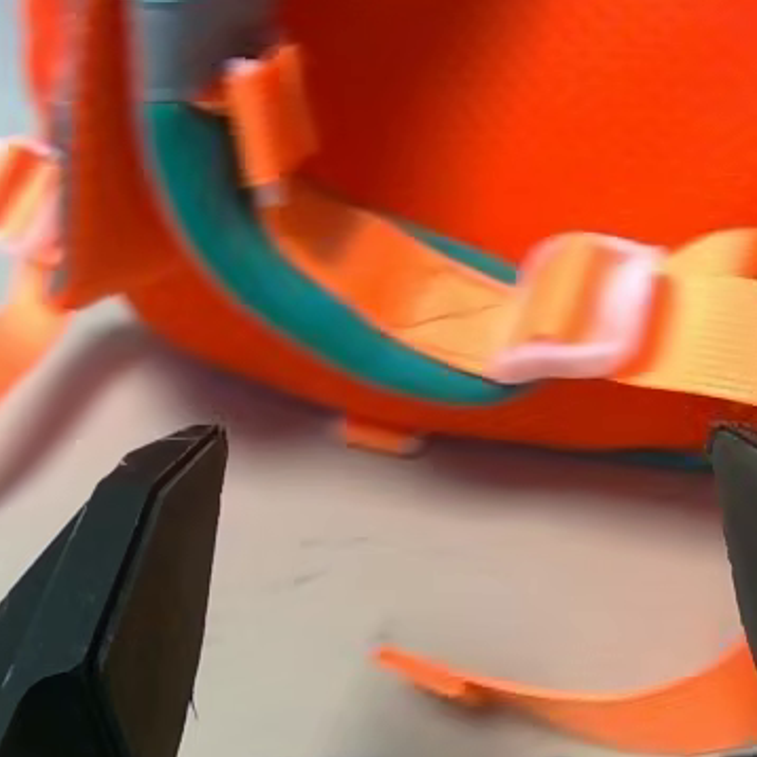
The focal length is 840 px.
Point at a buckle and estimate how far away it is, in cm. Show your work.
Pixel: (586, 284)
Endpoints: (561, 377), (596, 235)
Size in pixels = √((596 - 561)² + (377 - 235)²) = 146 px
Actual size ≈ 2.9 cm
Distance = focal length × actual size / size in pixels = 840 × 2.9 / 146 = 16.7 cm
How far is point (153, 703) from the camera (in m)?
0.087
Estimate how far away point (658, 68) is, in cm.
17.7
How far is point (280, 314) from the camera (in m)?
0.179
